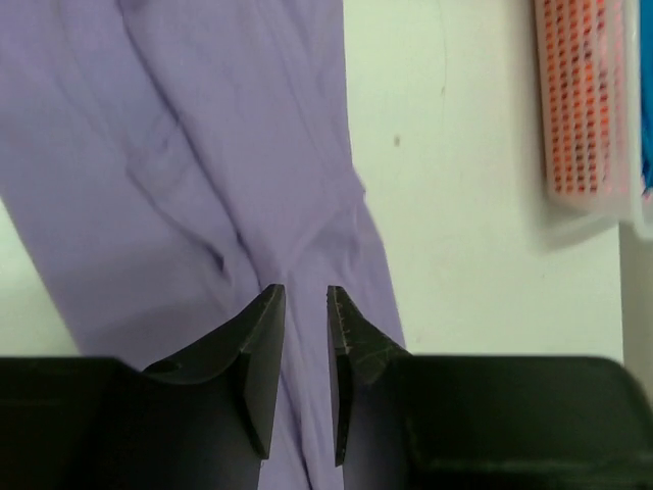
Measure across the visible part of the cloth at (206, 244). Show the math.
Real size ≈ 23.9 cm
Edges: (26, 244), (382, 244)
Size in pixels = 382 - 26 = 356 px
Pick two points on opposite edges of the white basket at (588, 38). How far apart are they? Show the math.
Real size ≈ 8.6 cm
Edges: (544, 122), (639, 116)
Size in pixels = √((639 - 544)² + (122 - 116)²) = 95 px
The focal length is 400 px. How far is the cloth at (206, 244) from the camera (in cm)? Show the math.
Depth = focal length · real size / size in pixels = 400 · 23.9 / 356 = 26.9 cm
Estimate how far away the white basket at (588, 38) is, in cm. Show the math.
Depth = focal length · real size / size in pixels = 400 · 8.6 / 95 = 36.2 cm
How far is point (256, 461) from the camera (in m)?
0.099
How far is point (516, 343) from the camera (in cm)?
44.3
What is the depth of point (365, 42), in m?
0.311
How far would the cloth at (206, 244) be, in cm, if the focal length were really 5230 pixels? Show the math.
Depth = focal length · real size / size in pixels = 5230 · 23.9 / 356 = 351.1 cm
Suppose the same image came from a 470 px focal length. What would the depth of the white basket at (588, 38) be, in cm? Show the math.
Depth = focal length · real size / size in pixels = 470 · 8.6 / 95 = 42.5 cm
